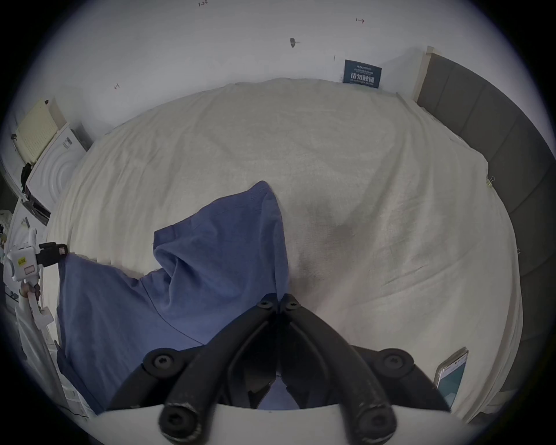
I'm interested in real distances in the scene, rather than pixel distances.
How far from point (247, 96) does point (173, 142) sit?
0.274 m

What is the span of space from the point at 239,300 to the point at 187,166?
0.236 metres

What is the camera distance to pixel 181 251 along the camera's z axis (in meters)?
0.162

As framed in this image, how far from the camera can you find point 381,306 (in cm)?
13.4

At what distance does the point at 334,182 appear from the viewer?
210mm

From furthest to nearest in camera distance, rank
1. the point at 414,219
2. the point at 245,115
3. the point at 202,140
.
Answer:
1. the point at 245,115
2. the point at 202,140
3. the point at 414,219

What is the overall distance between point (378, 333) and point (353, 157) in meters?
0.243

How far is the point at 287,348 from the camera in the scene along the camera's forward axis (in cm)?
7.6

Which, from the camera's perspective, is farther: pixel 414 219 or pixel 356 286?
pixel 414 219

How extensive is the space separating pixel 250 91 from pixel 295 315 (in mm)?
602

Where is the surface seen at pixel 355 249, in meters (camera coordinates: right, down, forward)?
(0.084, 0.029, 0.164)

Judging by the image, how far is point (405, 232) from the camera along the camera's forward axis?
165 mm

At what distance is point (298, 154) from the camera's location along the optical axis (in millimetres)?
242

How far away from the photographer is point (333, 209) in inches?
7.50

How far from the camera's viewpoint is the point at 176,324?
135mm

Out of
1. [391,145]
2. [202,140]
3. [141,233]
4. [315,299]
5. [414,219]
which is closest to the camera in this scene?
[315,299]

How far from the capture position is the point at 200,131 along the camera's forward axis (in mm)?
310

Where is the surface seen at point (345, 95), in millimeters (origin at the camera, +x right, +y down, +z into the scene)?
(217, -406, 392)

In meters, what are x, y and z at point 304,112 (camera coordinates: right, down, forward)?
(0.060, -0.252, 0.318)

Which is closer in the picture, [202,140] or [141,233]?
[141,233]

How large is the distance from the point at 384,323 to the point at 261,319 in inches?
5.48

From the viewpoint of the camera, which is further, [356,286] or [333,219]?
[333,219]

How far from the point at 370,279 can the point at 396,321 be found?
0.192 feet
